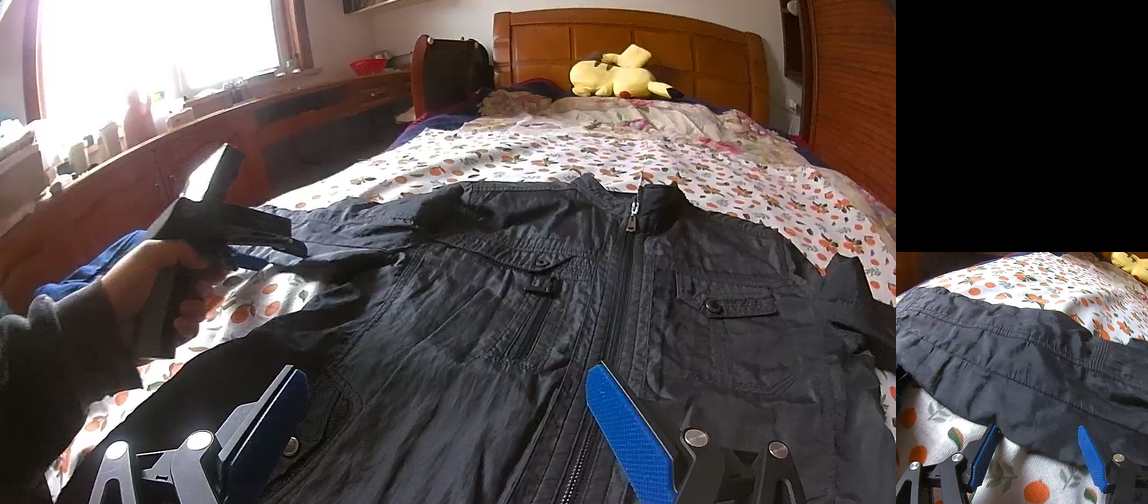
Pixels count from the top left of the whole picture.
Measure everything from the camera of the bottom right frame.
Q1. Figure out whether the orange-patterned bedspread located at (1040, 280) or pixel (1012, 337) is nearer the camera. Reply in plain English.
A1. The nearer to the camera, of pixel (1012, 337) and the orange-patterned bedspread located at (1040, 280), is pixel (1012, 337).

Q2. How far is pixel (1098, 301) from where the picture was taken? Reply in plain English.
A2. From the lens, pixel (1098, 301) is about 0.300 m away.

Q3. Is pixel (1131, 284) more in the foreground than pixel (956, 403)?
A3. No

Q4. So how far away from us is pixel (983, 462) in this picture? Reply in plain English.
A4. Pixel (983, 462) is at a depth of 0.080 m.

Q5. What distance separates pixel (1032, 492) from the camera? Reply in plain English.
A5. The distance between the lens and pixel (1032, 492) is 0.100 m.

